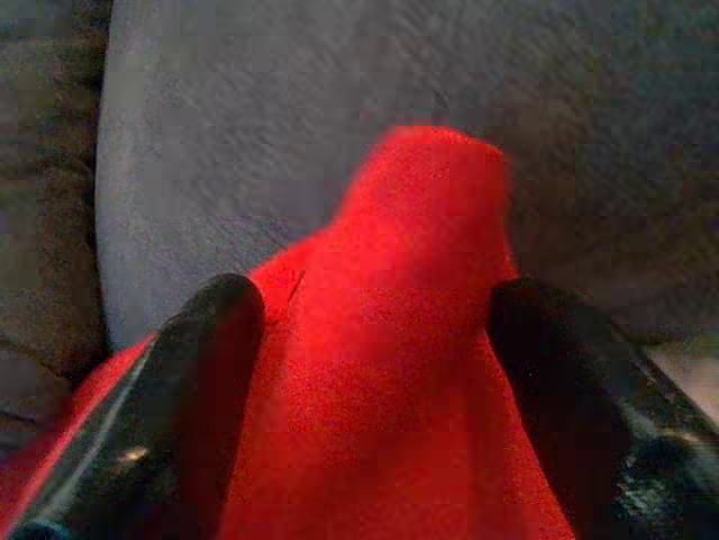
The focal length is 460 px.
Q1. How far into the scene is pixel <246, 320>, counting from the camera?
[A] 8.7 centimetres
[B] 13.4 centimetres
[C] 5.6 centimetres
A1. A

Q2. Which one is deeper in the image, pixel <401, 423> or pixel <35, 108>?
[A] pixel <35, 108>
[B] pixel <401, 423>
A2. A

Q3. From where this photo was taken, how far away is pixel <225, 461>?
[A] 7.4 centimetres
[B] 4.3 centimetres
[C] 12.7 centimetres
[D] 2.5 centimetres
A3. A

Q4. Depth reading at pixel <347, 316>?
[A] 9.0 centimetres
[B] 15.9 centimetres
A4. A

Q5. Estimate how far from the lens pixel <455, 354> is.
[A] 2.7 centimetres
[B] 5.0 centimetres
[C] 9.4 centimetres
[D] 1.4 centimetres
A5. C

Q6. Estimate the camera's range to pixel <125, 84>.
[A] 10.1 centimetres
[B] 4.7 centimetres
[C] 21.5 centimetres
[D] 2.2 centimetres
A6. C

